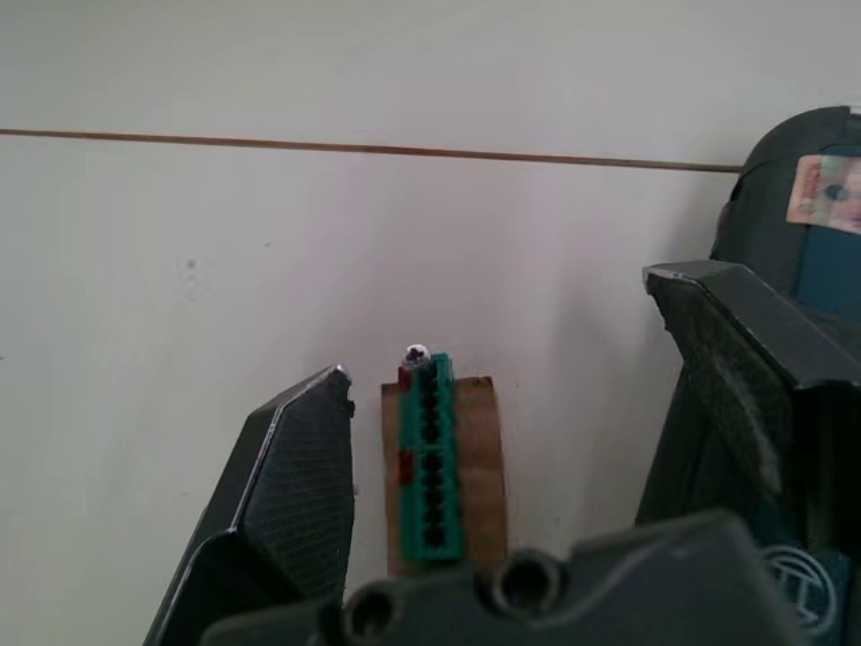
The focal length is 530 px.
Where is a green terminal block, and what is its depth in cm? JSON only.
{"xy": [432, 530], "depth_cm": 9.7}
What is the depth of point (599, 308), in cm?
11.9
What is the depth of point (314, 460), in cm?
8.3
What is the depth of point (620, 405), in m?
0.109
